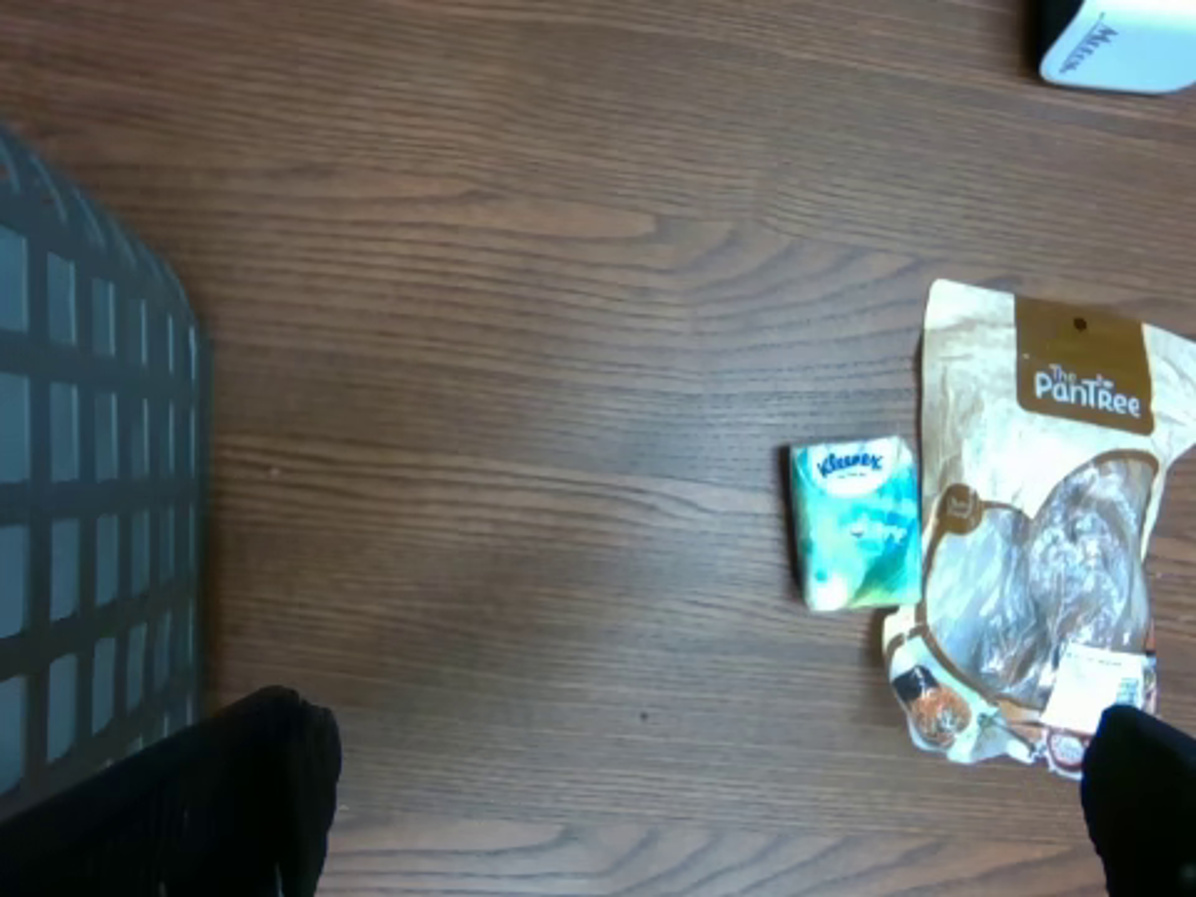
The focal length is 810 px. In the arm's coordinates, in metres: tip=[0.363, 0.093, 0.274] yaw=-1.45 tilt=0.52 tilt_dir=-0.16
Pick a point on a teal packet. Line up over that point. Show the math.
Teal packet: pixel (855, 477)
Going straight down, the gripper lands at: (605, 550)
Gap right in the image ~ 0.109 m
Gap up in the image ~ 0.035 m
Image right, in the arm's axes = (cos(yaw), sin(yaw)) = (cos(-1.45), sin(-1.45)) = (0.121, -0.993)
Image up, in the arm's axes = (-sin(yaw), cos(yaw)) = (0.993, 0.121)
Move = gap right * image right + gap up * image up = 0.109 * (0.121, -0.993) + 0.035 * (0.993, 0.121) = (0.048, -0.104) m
New position = tip + move = (0.363, 0.093) + (0.048, -0.104) = (0.411, -0.011) m
Distance to move = sqrt(0.048**2 + (-0.104)**2) = 0.115 m
Already lined up (within 0.02 m)? 0.115 >= 0.02, so no
